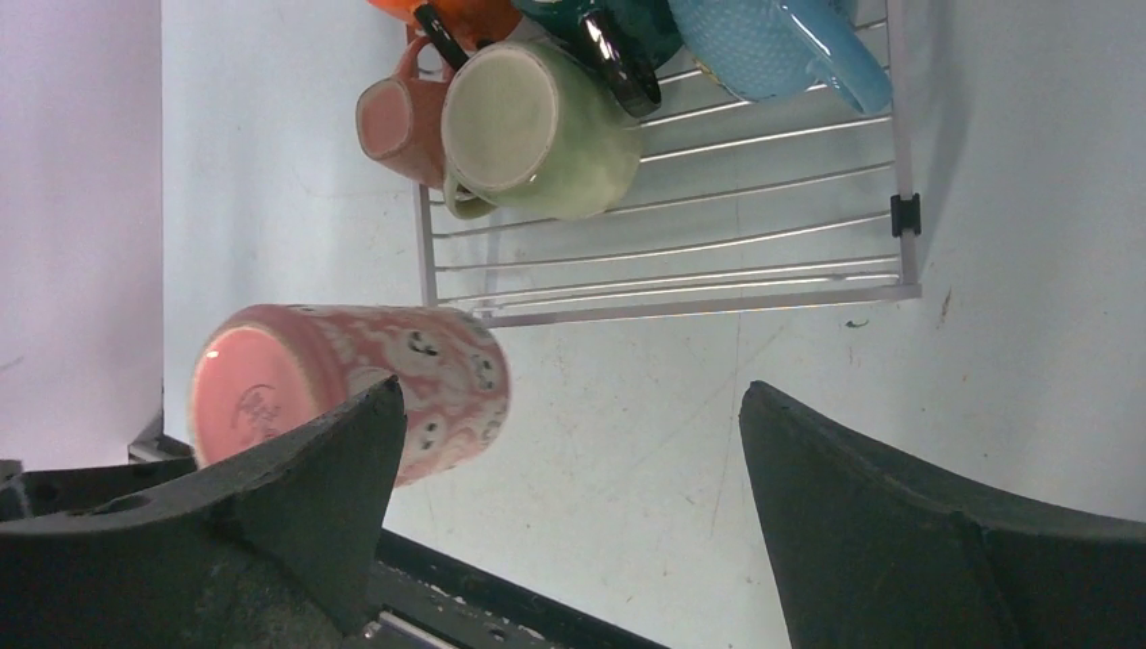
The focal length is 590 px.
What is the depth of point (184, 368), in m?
0.683
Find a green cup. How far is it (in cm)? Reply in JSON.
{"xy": [538, 131], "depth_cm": 28.3}
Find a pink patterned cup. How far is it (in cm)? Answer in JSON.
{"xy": [292, 357], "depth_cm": 20.8}
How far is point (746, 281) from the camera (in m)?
0.373
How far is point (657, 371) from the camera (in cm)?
40.7
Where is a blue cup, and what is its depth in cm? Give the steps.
Location: (773, 46)
Edge pixels: (696, 56), (873, 56)
Size in the image = 873 - 696 = 177 px
Real size: about 7.6 cm
Depth = focal length * real size / size in the image = 590 * 7.6 / 177 = 25.3 cm
